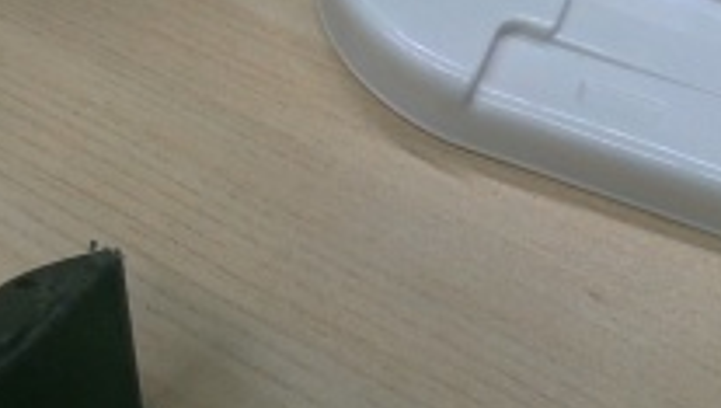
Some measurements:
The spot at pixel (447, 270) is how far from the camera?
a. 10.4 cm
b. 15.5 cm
a
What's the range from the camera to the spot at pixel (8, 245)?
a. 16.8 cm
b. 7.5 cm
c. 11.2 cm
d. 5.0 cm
c
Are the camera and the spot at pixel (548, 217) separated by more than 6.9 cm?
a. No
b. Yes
b
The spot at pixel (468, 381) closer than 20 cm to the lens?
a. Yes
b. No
a
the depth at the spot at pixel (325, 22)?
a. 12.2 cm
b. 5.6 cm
a
